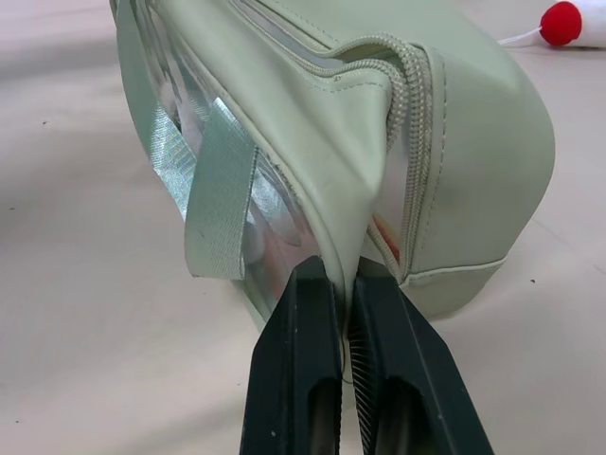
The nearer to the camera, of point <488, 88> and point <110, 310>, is point <488, 88>.
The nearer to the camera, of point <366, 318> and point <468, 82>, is point <366, 318>.
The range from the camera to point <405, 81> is 3 inches.
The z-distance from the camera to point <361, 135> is 3 inches.
